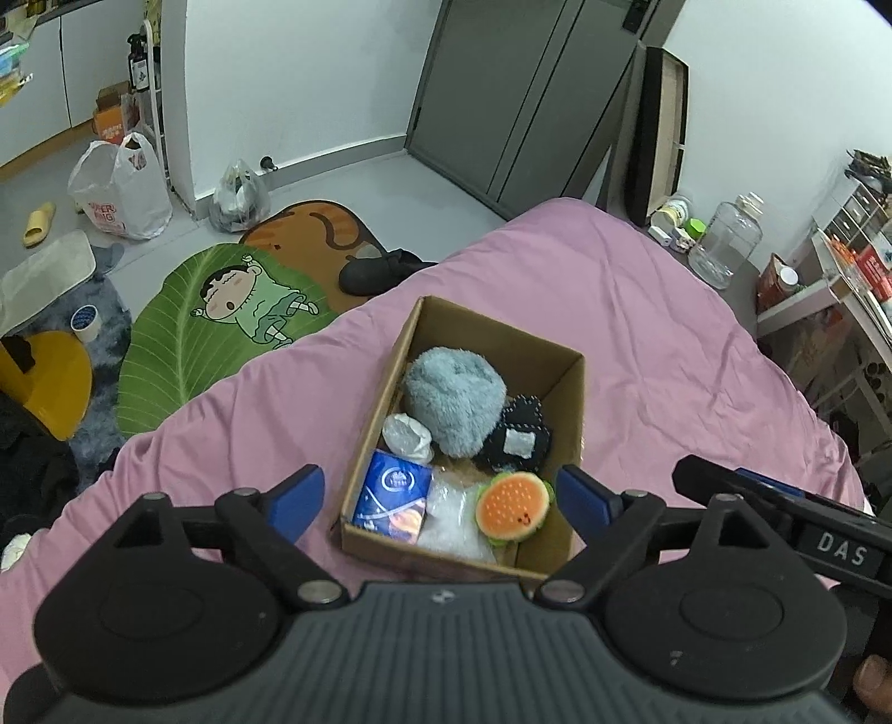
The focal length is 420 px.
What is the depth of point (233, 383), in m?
0.344
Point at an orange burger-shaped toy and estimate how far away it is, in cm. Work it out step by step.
Pixel: (513, 507)
Opposite edges: (484, 535), (540, 479)
Size in the image = sqrt((540 - 484)**2 + (535 - 479)**2) = 79 px
Actual size ~ 6.0 cm
Depth = focal length * actual size / size in the image = 420 * 6.0 / 79 = 31.9 cm
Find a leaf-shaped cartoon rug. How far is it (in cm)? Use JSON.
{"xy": [223, 318], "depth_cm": 91.0}
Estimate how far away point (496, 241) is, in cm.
56.5
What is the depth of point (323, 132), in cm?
121.6
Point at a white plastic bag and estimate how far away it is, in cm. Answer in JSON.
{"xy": [120, 187], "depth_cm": 76.6}
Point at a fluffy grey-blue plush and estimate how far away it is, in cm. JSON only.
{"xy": [455, 404], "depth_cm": 31.4}
